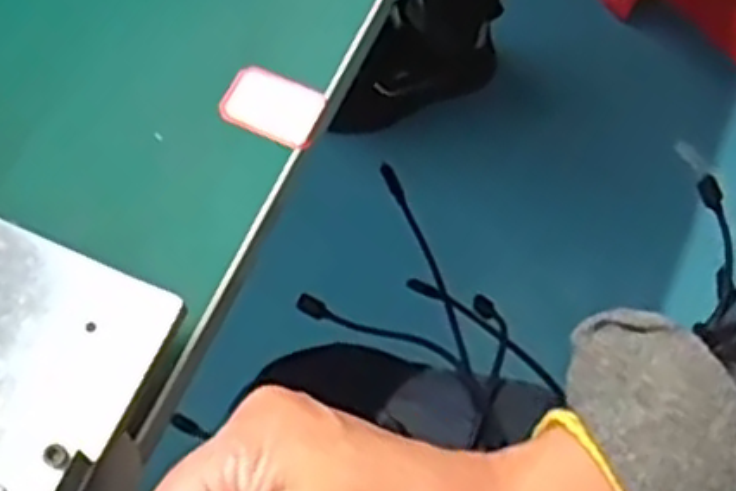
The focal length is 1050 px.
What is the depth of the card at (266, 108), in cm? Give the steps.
Edges: (227, 87), (317, 124)
Physical size: about 3.6 cm
Size in pixels = sqrt((317 - 227)^2 + (124 - 87)^2) = 97 px
Distance = focal length * physical size / size in pixels = 1050 * 3.6 / 97 = 39.0 cm
